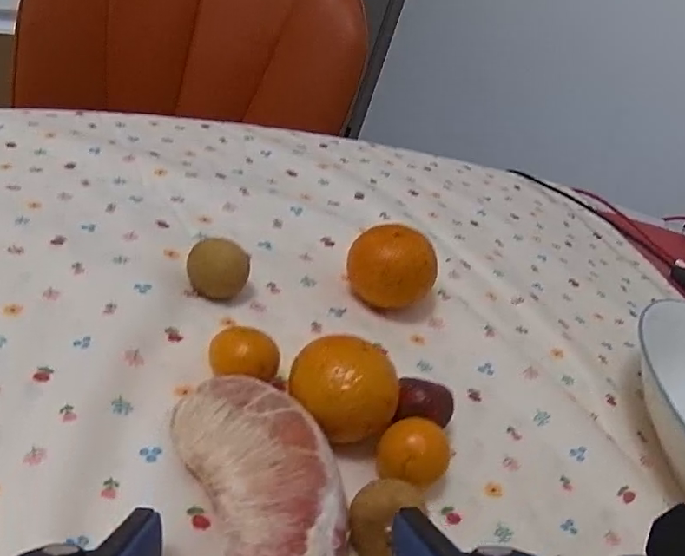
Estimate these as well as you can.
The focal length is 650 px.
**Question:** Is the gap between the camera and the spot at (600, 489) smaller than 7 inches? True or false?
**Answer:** false

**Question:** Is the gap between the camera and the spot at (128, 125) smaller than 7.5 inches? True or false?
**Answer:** false

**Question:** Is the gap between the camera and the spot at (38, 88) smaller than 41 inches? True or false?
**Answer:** true

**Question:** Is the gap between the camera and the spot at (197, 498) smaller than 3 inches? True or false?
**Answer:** false

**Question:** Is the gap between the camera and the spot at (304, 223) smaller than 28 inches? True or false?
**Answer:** true

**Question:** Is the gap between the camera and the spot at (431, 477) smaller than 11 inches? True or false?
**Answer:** true

